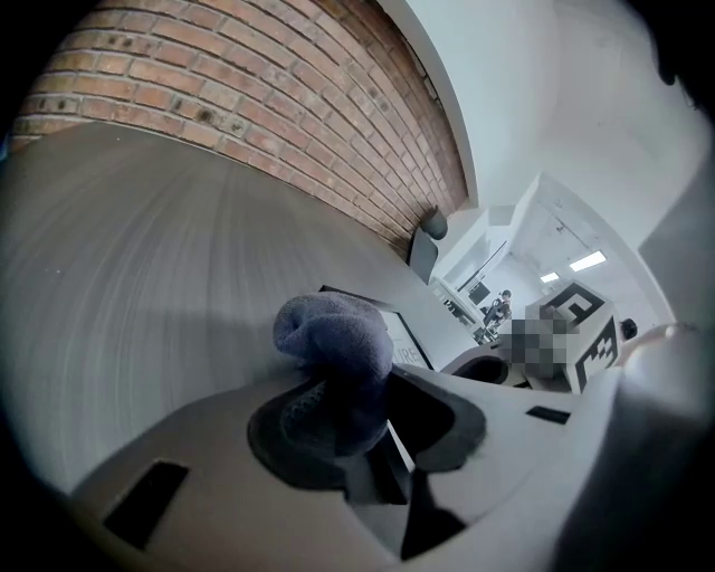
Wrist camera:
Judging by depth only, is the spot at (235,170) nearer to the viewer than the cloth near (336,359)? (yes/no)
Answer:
No
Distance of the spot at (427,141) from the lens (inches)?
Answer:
25 in
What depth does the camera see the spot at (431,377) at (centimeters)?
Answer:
7 cm
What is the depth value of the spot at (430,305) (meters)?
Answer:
0.49 m
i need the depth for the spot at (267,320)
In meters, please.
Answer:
0.12 m
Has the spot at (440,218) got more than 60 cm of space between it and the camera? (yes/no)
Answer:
Yes
